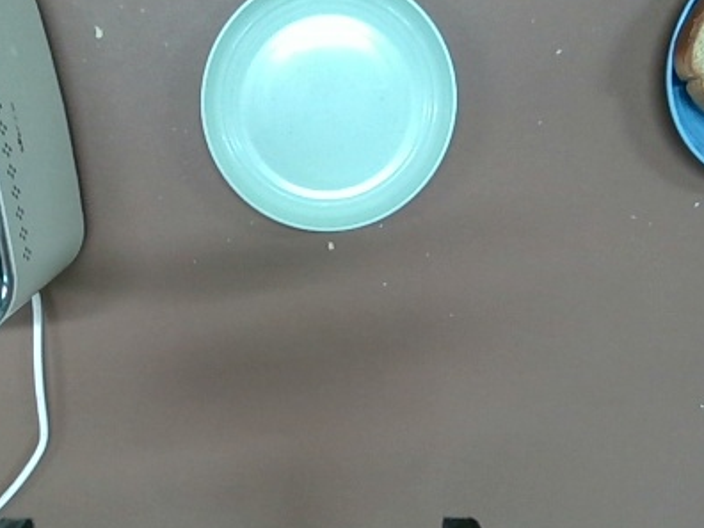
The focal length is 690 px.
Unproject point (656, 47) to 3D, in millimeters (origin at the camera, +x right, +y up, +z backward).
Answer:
(243, 174, -576)

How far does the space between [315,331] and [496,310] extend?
160 millimetres

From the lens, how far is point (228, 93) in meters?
0.536

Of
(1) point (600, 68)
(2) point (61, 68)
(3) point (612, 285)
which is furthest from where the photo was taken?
(3) point (612, 285)

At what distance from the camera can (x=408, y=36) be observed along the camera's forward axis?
53.9 cm

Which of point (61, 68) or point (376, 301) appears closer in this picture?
point (61, 68)

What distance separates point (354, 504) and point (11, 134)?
449 mm

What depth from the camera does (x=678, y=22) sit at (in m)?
0.558

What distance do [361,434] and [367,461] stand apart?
0.093 ft

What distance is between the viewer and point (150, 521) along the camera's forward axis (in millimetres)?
642

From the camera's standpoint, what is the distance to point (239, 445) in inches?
24.76

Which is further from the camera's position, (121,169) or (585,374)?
(585,374)

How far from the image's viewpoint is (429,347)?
0.623 metres

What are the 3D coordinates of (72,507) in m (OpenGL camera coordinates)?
(-0.267, -0.233, -0.630)

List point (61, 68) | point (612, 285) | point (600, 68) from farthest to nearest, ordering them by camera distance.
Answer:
point (612, 285) → point (600, 68) → point (61, 68)

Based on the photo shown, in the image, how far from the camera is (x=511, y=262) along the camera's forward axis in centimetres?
61.0

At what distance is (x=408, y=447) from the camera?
64.6cm

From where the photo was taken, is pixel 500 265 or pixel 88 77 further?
pixel 500 265

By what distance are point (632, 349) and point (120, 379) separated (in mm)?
461

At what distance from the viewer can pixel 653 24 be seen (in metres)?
0.571

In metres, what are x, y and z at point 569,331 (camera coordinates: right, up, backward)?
(0.192, -0.060, -0.632)

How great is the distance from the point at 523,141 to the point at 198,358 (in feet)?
1.096

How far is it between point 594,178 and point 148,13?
389 mm
